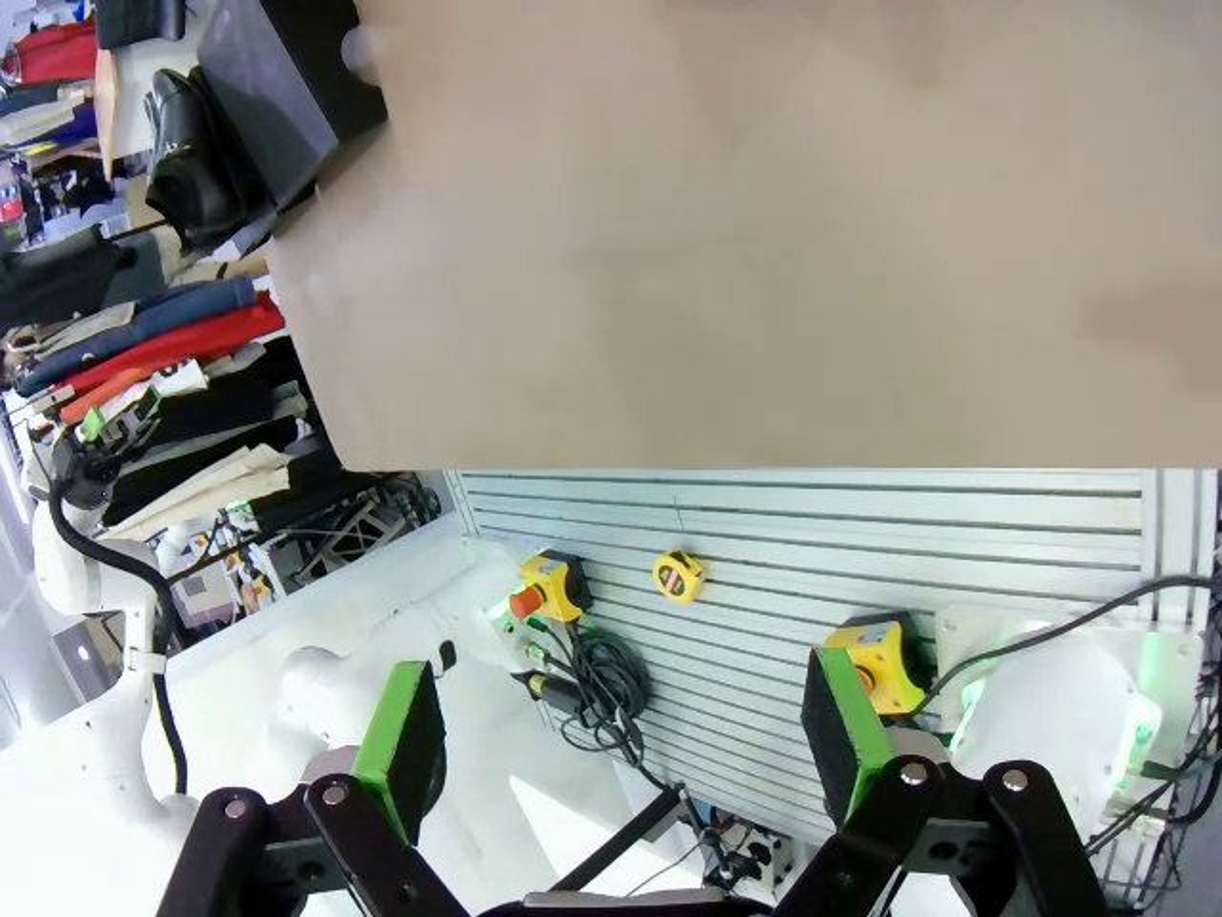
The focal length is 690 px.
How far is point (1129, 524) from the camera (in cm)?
40.2
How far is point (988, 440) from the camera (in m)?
0.338
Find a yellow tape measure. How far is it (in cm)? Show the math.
Location: (676, 572)
Opposite edges: (654, 564), (699, 586)
Size in pixels = √((699 - 654)² + (586 - 564)²) = 50 px
Actual size ≈ 5.9 cm
Distance = focal length × actual size / size in pixels = 690 × 5.9 / 50 = 81.4 cm
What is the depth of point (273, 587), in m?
2.856
